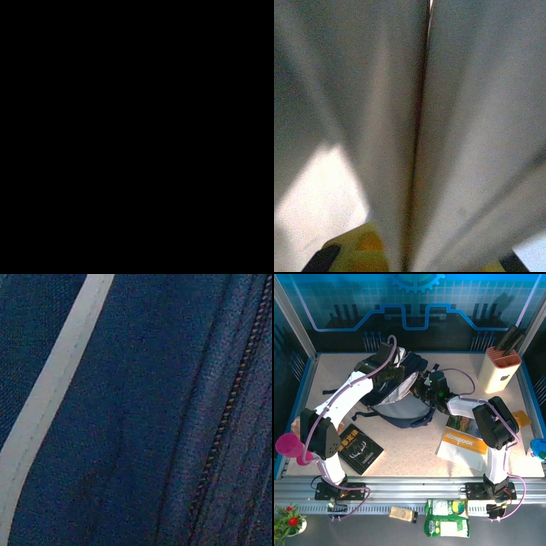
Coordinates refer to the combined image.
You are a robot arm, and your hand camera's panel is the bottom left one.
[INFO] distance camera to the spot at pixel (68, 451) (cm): 12
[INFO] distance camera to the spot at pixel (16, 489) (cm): 12
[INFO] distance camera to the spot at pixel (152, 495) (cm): 10
